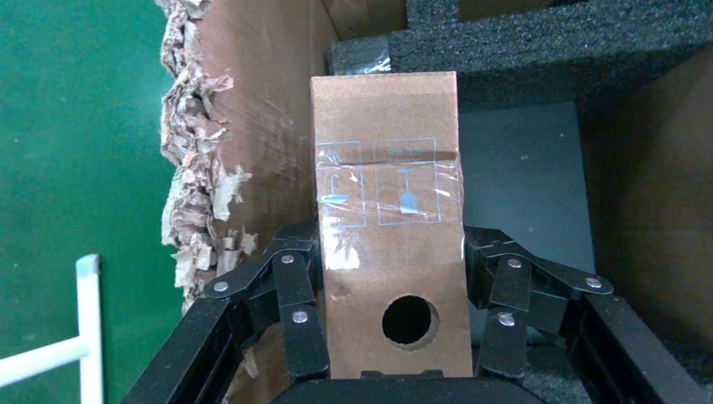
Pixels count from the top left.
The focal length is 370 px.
Query: Range to the spot at (129, 101)? (Unit: millimetres) A rough figure will do. Reply in plain English.
Result: The camera is 363 mm from the spot at (129, 101).
Query: Range to the spot at (691, 135)? (Unit: millimetres) A rough figure will do. Reply in plain English.
Result: The camera is 280 mm from the spot at (691, 135).
Query: Range to the spot at (613, 268)? (Unit: millimetres) A rough figure will do. Reply in plain English.
Result: The camera is 373 mm from the spot at (613, 268).
Query: Range to the spot at (382, 151)? (Unit: millimetres) A rough figure will do. Reply in plain English.
Result: The camera is 144 mm from the spot at (382, 151).
Query: Range to the spot at (694, 51)? (Unit: millimetres) A rough figure will do. Reply in plain English.
Result: The camera is 266 mm from the spot at (694, 51).
Query: Range to the spot at (568, 178)? (Unit: millimetres) A rough figure will do. Reply in plain English.
Result: The camera is 371 mm from the spot at (568, 178).
